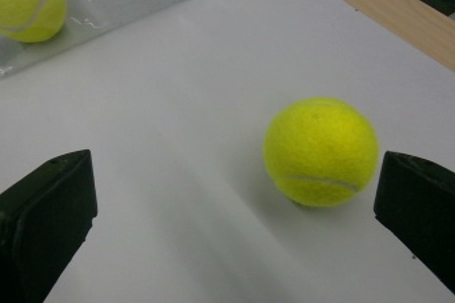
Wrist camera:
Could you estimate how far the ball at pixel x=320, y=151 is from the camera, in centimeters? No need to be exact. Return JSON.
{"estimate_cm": 15}

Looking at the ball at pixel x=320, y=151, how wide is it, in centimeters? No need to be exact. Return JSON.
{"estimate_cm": 6}

